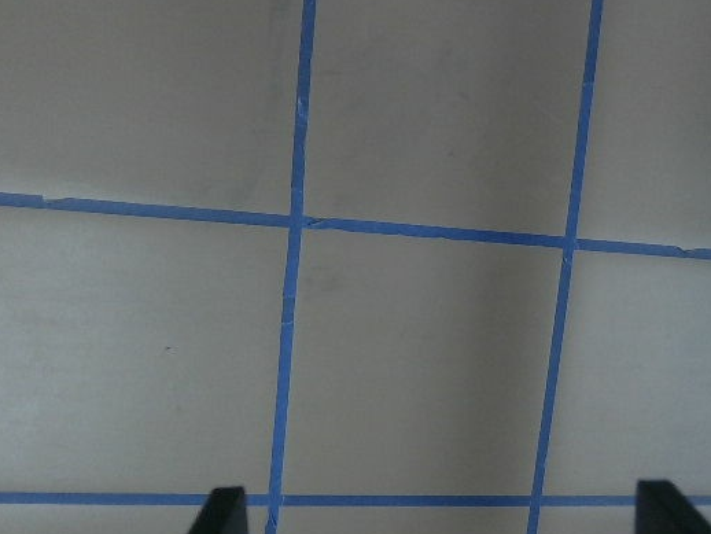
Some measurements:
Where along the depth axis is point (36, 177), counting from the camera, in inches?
Approx. 18.6in
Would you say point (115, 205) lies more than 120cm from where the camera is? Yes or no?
No
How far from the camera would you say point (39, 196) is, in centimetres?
Approx. 47.4cm
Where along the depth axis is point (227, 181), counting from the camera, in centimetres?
Approx. 48.8cm
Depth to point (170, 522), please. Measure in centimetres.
Approx. 51.6cm
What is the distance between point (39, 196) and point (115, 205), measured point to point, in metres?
Approx. 0.053m
